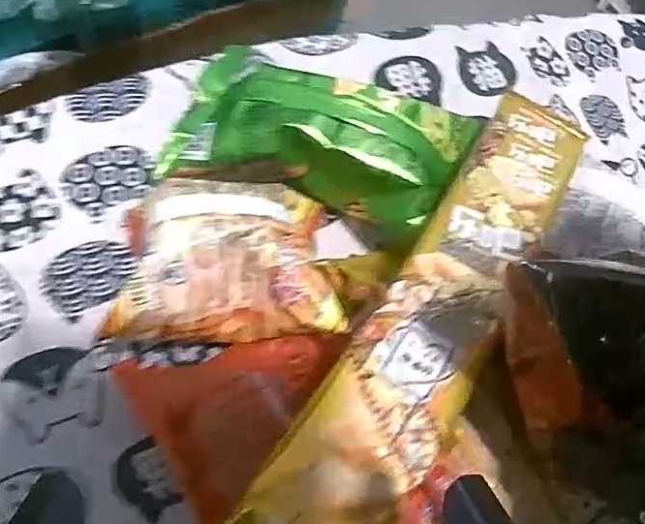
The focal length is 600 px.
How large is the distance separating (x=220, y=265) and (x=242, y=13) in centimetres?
29.9

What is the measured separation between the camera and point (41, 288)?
8.89 inches

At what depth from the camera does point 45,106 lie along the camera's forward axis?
25.4 centimetres

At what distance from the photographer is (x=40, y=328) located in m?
0.218

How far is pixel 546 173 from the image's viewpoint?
21.5 centimetres

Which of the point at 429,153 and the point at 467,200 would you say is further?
the point at 429,153

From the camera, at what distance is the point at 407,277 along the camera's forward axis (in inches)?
7.42

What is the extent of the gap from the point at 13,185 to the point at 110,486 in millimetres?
141

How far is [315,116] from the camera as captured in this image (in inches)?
8.94

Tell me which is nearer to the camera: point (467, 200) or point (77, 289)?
point (467, 200)

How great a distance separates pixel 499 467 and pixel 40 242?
0.206 meters

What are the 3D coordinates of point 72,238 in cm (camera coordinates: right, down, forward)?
(-10.7, -1.2, 24.0)

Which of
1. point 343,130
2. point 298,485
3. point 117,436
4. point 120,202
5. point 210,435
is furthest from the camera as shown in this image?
point 120,202

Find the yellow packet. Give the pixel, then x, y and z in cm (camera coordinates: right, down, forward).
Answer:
(360, 437), at (1.1, 4.9, 16.1)

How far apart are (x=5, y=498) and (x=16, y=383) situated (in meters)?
0.046

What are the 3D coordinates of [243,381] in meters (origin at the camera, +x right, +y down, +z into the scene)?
(-0.027, 0.041, 0.199)

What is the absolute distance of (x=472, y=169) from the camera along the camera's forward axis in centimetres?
21.7

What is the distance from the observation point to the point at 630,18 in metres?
0.366
